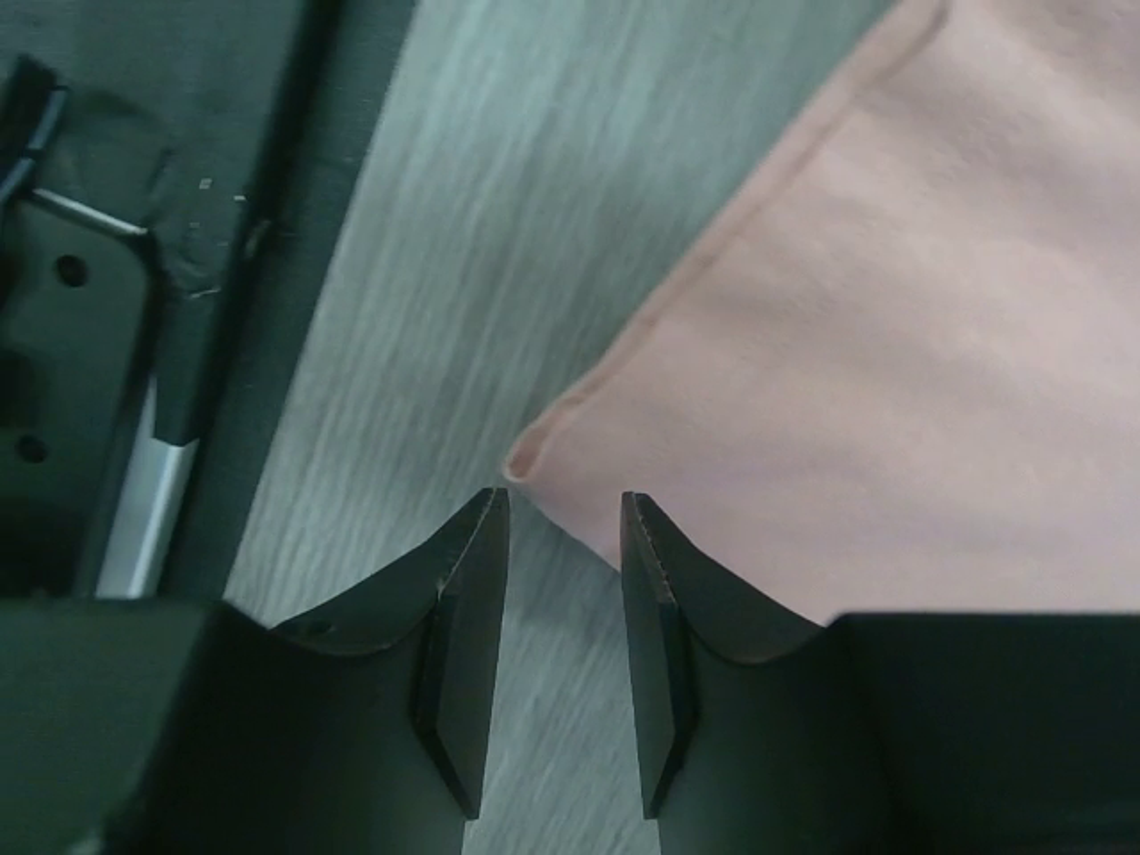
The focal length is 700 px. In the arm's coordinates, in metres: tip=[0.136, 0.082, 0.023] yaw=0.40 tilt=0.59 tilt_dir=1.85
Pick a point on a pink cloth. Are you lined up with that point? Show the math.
Pink cloth: at (873, 392)
Going straight down, the gripper lands at: (555, 484)
Gap right in the image ~ 0.073 m
Gap up in the image ~ 0.021 m
Image right, in the arm's axes = (cos(yaw), sin(yaw)) = (cos(0.40), sin(0.40)) = (0.921, 0.389)
Image up, in the arm's axes = (-sin(yaw), cos(yaw)) = (-0.389, 0.921)
Move = gap right * image right + gap up * image up = 0.073 * (0.921, 0.389) + 0.021 * (-0.389, 0.921) = (0.059, 0.048) m
Goal = tip + move = (0.136, 0.082) + (0.059, 0.048) = (0.195, 0.130) m
Distance to move = sqrt(0.059**2 + 0.048**2) = 0.076 m
Lined up (within 0.02 m)? 0.076 >= 0.02, so no
